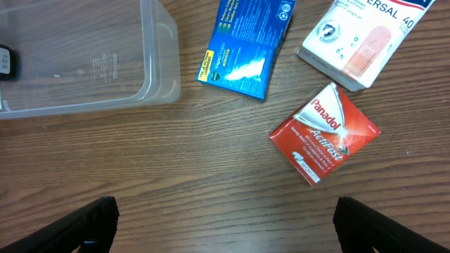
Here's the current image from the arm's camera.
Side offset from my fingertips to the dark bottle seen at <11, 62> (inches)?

12 inches to the left.

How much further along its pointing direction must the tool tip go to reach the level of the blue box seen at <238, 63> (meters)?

Roughly 0.18 meters.

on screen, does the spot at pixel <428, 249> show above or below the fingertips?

Below.

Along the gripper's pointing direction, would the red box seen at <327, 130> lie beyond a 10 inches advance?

No.

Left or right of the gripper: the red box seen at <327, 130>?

Right.

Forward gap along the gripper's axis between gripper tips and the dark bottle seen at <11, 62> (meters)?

Roughly 0.27 meters.

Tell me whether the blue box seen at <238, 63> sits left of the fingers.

No.

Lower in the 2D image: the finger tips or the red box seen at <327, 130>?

The finger tips.

